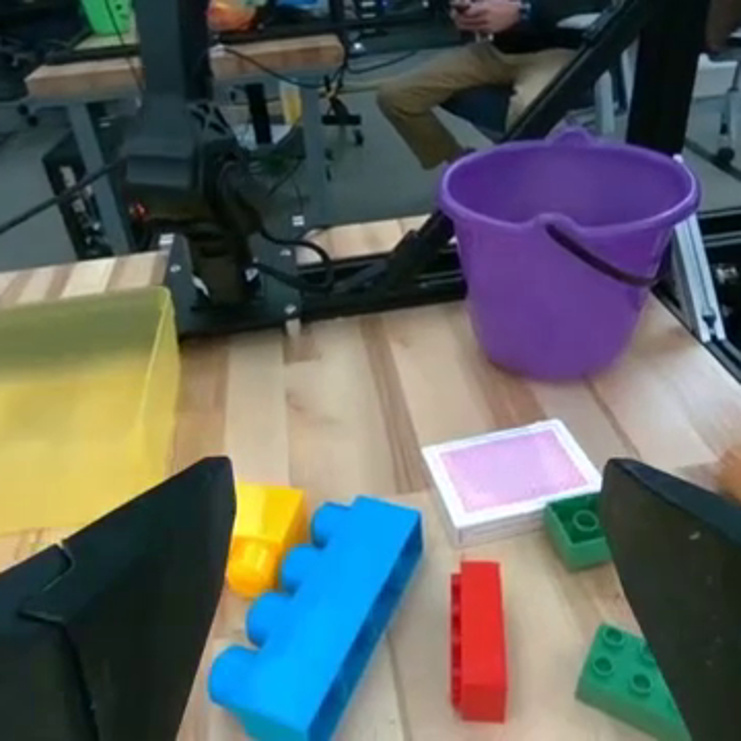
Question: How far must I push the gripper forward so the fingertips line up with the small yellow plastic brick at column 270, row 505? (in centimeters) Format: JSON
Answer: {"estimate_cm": 22.9}

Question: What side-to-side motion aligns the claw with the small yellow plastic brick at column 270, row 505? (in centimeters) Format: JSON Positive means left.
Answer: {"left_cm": 6.3}

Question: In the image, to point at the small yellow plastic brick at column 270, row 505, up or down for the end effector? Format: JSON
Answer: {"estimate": "down"}

